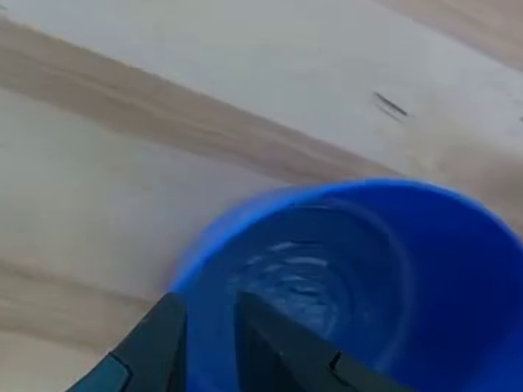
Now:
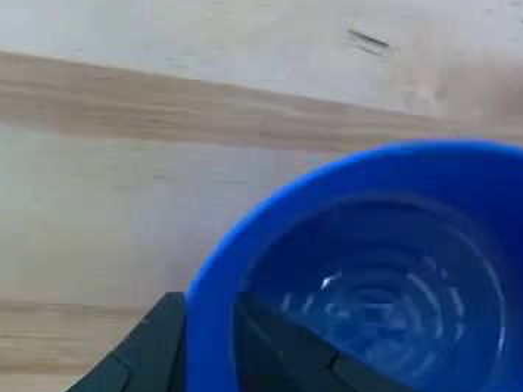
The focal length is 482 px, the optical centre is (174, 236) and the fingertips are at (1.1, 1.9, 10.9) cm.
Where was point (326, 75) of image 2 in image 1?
[347, 128]
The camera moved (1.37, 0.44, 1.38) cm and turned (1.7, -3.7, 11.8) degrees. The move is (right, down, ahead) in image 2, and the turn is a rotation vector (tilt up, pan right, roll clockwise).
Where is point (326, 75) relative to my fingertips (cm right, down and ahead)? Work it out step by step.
Match in image 1: (347, 128)
Lens distortion: small
With the camera's turn undone = (347, 128) rotated by (-1.7, 3.7, -11.8) degrees = (356, 104)
Parallax in x = 356 - 326 = 30 px
Pixels from centre = 356 - 174 = 182 px
Depth = (focal length × move right - pixels from centre × move ahead) / parallax = (482 × 1.37 - 182 × 1.38) / 30 = (660.34 - 251.16) / 30 = 409.18 / 30 = 13.6 cm
Right of the camera = (x - centre x) × depth / focal length = (326 - 174) × 13.6 / 482 = 4.3 cm
Down from the camera = (y - centre y) × depth / focal length = (75 - 236) × 13.6 / 482 = -4.5 cm
From the fingertips = (right, down, depth) - fingertips = (4.3, -4.5, 13.6) - (1.1, 1.9, 10.9) = (3.2, -6.4, 2.7) cm
If I closed now, would that point be between the fingertips? no
